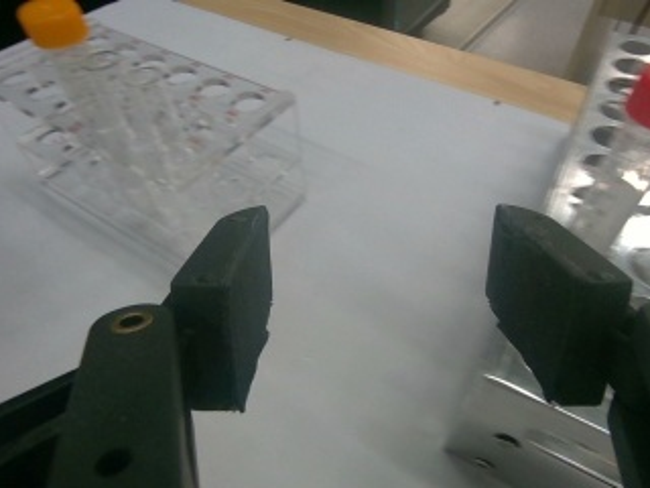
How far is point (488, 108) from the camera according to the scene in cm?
32.9

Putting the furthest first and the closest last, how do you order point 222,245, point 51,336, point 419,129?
point 419,129 > point 51,336 > point 222,245

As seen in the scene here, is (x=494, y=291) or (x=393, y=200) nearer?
(x=494, y=291)

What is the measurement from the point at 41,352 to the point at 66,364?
1.5cm

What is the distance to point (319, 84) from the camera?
1.178ft

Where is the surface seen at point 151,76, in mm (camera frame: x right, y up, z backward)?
(-92, 89, -239)

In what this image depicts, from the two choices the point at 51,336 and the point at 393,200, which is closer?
the point at 51,336

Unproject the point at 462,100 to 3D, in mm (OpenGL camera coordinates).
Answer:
(107, 111, -337)

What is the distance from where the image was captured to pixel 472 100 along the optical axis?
0.336 meters

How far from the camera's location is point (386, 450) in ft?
0.590

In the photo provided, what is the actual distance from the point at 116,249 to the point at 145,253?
17mm

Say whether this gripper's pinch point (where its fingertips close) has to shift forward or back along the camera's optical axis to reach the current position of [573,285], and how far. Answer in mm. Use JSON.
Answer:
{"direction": "back", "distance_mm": 41}

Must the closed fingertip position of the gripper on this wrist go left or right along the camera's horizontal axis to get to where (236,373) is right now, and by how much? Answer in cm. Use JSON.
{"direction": "left", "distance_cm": 3.0}

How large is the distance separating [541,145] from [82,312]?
0.300 m

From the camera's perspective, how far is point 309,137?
314mm

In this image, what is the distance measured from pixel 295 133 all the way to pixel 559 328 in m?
0.266

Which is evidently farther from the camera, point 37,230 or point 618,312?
point 37,230

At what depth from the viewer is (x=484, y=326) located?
8.40 inches

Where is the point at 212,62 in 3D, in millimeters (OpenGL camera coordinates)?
(-96, 157, -385)

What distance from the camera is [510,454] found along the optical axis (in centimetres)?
15.0

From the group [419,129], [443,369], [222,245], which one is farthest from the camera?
[419,129]

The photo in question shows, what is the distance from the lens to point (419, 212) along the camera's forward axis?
10.40 inches

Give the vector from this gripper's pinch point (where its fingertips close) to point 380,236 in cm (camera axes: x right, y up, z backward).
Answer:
(1.7, 1.1, -14.1)

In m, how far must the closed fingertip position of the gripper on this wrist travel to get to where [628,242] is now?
0.100

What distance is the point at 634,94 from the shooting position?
4.42 inches

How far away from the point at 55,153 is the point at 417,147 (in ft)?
0.763

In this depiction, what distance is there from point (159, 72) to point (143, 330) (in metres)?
0.212
